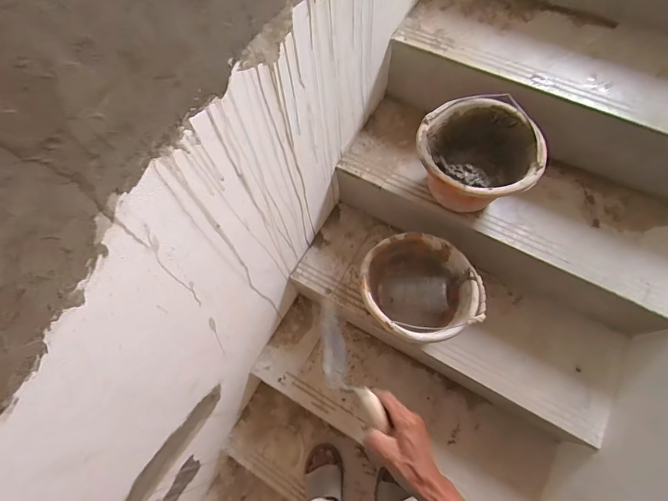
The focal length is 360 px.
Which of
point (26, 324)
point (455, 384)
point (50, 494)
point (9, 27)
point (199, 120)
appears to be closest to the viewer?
point (9, 27)

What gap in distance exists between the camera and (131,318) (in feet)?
1.69

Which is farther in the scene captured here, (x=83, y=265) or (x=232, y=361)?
(x=232, y=361)

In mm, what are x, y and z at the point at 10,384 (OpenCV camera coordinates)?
(-346, 143, 388)

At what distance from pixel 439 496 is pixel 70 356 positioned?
485 mm

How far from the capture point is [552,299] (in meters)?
0.89

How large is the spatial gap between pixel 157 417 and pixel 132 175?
53.6 cm

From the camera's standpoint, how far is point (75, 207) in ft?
1.19

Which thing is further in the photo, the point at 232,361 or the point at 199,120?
the point at 232,361

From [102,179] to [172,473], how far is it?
2.722 ft

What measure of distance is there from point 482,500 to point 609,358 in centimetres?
47.1

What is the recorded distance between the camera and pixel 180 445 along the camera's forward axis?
2.897ft

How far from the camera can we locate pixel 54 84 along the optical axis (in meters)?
0.30

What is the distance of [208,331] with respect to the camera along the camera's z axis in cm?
73.9

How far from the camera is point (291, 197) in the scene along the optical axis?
2.587 feet

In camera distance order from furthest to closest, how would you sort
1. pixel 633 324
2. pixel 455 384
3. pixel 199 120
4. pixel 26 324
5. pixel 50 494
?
pixel 455 384 → pixel 633 324 → pixel 50 494 → pixel 199 120 → pixel 26 324

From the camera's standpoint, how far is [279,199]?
74.5cm

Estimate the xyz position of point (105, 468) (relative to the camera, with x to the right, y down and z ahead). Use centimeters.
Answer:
(-38.4, 36.7, 61.1)

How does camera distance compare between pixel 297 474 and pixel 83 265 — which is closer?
pixel 83 265

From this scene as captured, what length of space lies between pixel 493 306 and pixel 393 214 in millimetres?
367

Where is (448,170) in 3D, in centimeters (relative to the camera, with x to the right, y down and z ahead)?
(27.0, -18.8, 85.7)

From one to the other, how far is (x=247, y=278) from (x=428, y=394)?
2.114ft

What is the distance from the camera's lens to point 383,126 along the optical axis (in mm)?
982
